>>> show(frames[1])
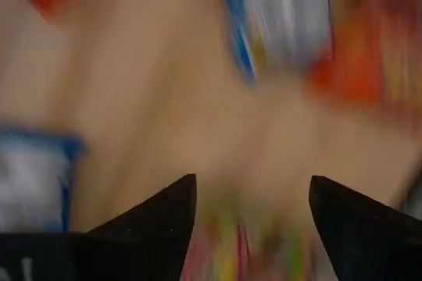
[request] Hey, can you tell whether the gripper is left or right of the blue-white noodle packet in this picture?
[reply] right
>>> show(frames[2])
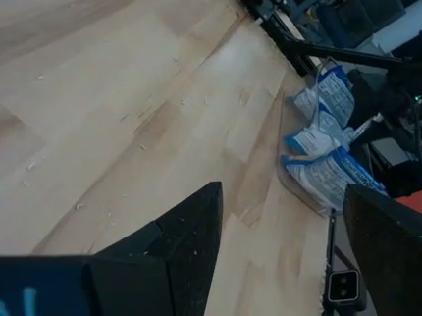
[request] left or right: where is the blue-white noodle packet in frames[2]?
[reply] right
